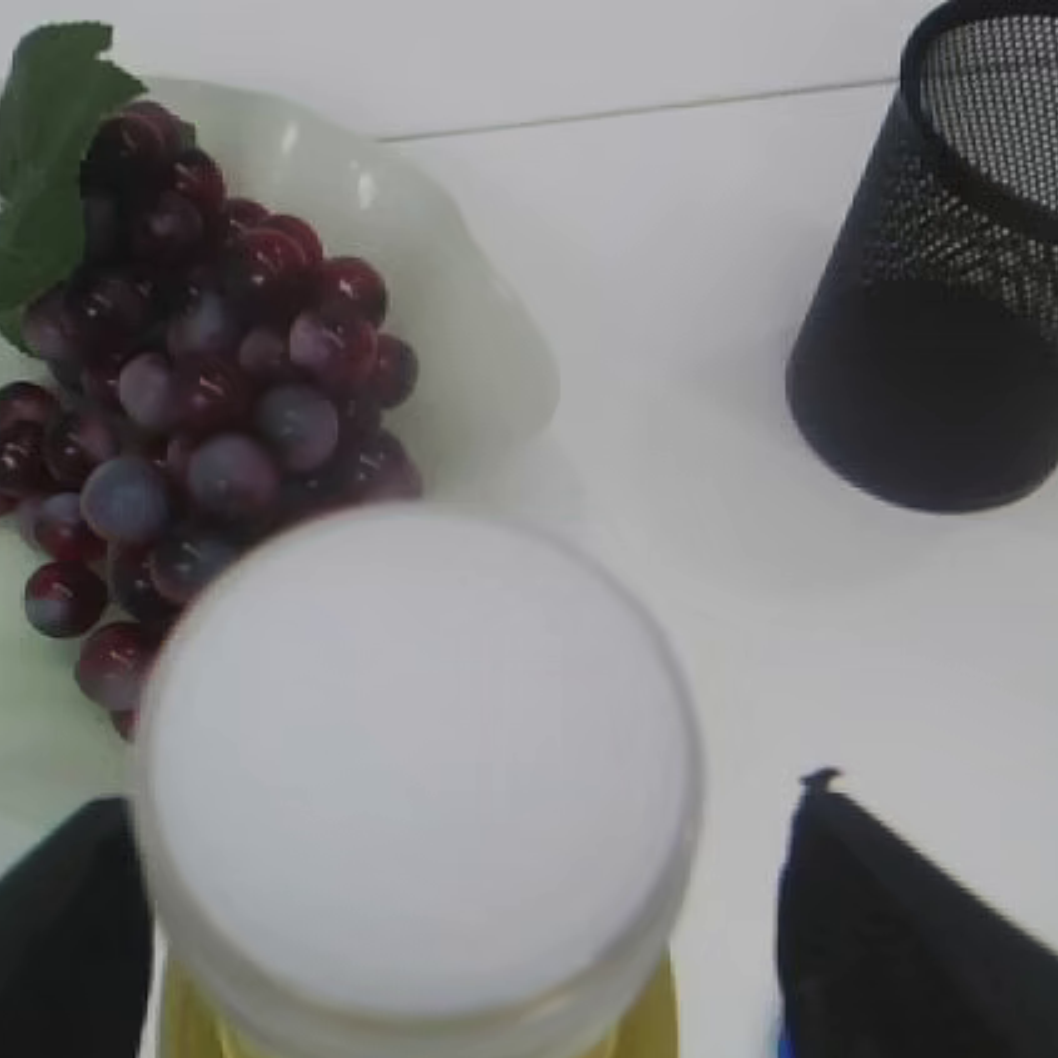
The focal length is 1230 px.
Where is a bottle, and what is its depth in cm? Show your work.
Location: (421, 761)
Edge pixels: (143, 852), (694, 852)
Apparent size = 694 - 143 = 551 px
Real size ≈ 3.5 cm
Distance = focal length · real size / apparent size = 1230 · 3.5 / 551 = 7.8 cm
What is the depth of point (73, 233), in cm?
27.6
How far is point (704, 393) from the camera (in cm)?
36.2
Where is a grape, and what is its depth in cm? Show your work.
Location: (66, 594)
Edge pixels: (66, 564), (66, 636)
Apparent size = 636 - 564 = 72 px
Real size ≈ 1.7 cm
Distance = focal length · real size / apparent size = 1230 · 1.7 / 72 = 29.0 cm
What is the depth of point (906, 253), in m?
0.284
